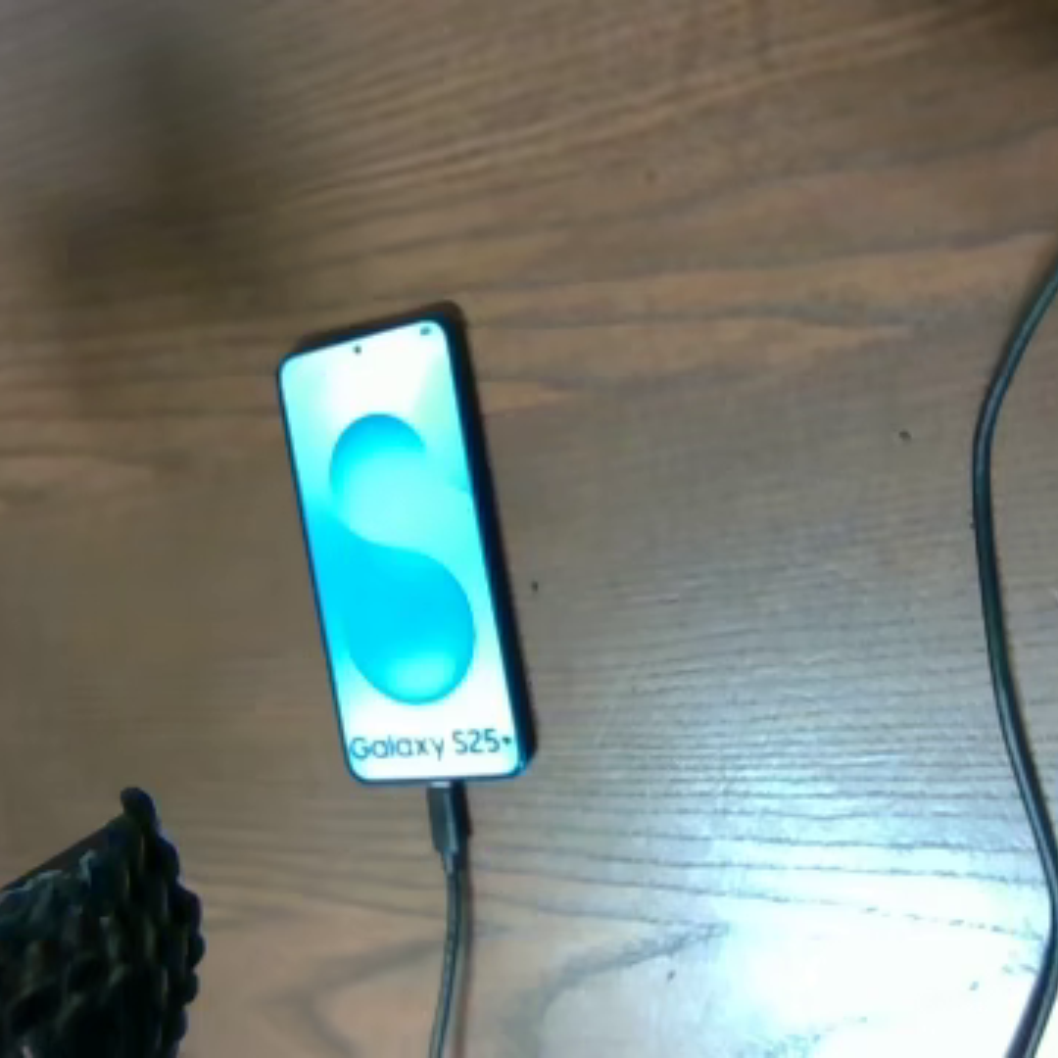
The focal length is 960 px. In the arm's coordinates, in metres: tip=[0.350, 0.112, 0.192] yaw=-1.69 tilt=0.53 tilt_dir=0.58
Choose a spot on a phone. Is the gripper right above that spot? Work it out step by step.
Phone: pixel (380, 409)
Spot straight below the gripper: (866, 623)
Gap right in the picture ≈ -0.161 m
Gap up in the picture ≈ 0.067 m
Picture right, in the arm's axes = (cos(yaw), sin(yaw)) = (cos(-1.69), sin(-1.69)) = (-0.119, -0.993)
Picture up, in the arm's axes = (-sin(yaw), cos(yaw)) = (0.993, -0.119)
Move = gap right × picture right + gap up × picture up = -0.161 × (-0.119, -0.993) + 0.067 × (0.993, -0.119) = (0.086, 0.152) m
Goal = tip + move = (0.350, 0.112) + (0.086, 0.152) = (0.436, 0.264) m
Length of the move = √(0.086² + 0.152²) = 0.175 m
Lined up (within 0.02 m)? 0.175 ≥ 0.02, so no
